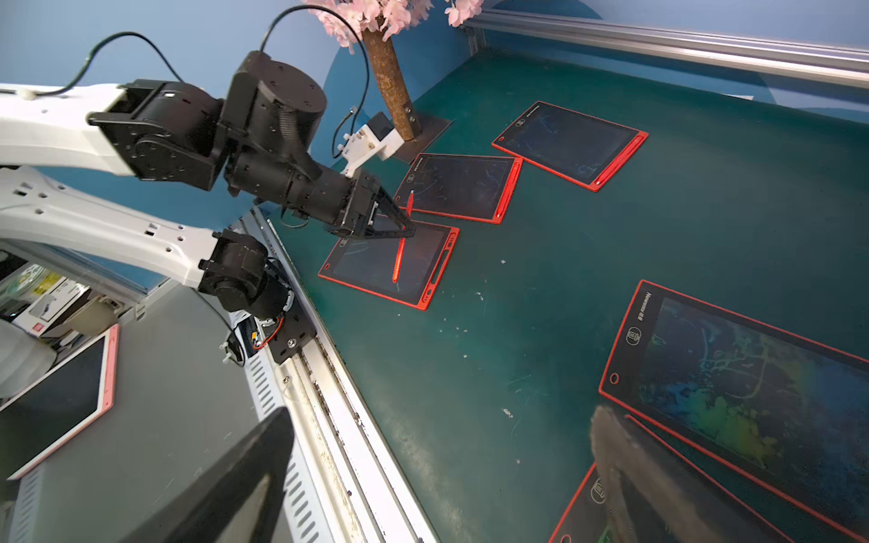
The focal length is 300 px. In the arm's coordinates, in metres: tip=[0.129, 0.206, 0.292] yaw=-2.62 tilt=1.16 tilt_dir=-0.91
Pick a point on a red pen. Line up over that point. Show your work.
Red pen: pixel (399, 270)
Where the gripper would land: (514, 488)
Gap right in the picture ≈ -0.145 m
Gap up in the picture ≈ 0.272 m
Picture right, in the arm's axes = (cos(yaw), sin(yaw)) = (cos(-2.62), sin(-2.62)) = (-0.867, -0.498)
Picture up, in the arm's axes = (-sin(yaw), cos(yaw)) = (0.498, -0.867)
Move = gap right × picture right + gap up × picture up = -0.145 × (-0.867, -0.498) + 0.272 × (0.498, -0.867) = (0.261, -0.164) m
New position = tip + move = (0.129, 0.206) + (0.261, -0.164) = (0.390, 0.042) m
Length of the move = √(0.261² + (-0.164)²) = 0.308 m
Lined up already (within 0.02 m)? 0.308 ≥ 0.02, so no
